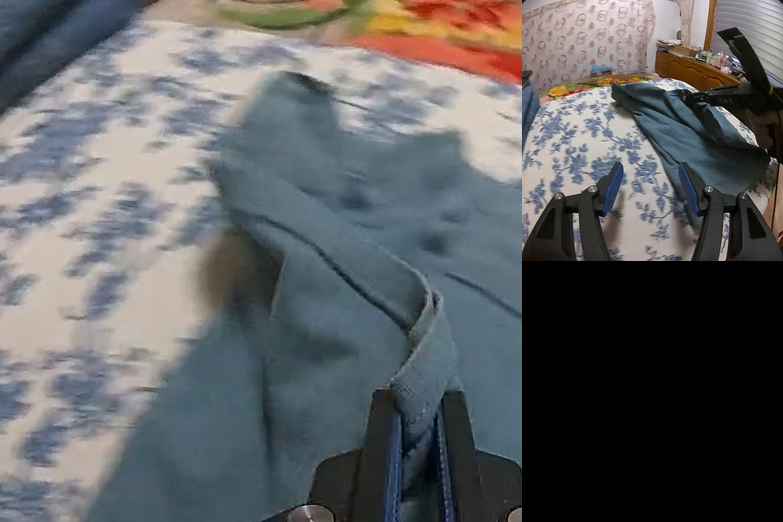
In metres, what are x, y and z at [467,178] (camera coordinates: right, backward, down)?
(0.088, -0.236, -0.036)

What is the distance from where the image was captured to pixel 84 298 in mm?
237

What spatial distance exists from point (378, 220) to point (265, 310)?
2.25 inches

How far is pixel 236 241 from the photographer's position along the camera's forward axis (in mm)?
241

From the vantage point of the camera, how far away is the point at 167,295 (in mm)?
228

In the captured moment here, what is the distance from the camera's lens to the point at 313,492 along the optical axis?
0.284 ft

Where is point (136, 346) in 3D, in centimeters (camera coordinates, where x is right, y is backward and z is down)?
(-4.8, -21.5, 3.2)

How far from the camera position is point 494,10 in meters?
0.952

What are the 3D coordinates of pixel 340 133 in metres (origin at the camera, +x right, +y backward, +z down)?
(0.034, -0.254, -0.057)

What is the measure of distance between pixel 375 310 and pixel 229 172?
8.5 centimetres

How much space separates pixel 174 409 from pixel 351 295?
66 millimetres

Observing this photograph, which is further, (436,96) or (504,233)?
(436,96)

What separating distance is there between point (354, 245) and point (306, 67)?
18.1 centimetres

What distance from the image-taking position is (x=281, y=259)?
184mm

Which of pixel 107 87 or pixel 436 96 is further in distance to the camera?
pixel 107 87

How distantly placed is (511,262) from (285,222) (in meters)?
0.087

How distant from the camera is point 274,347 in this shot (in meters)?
0.171

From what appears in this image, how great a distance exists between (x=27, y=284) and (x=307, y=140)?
140mm

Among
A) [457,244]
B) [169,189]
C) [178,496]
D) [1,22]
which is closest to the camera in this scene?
[178,496]

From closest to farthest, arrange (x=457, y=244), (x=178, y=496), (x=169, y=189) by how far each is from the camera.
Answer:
(x=178, y=496), (x=457, y=244), (x=169, y=189)

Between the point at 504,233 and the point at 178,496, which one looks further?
the point at 504,233

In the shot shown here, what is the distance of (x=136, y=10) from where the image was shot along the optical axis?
0.427 m

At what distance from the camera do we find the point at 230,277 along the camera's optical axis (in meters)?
0.228
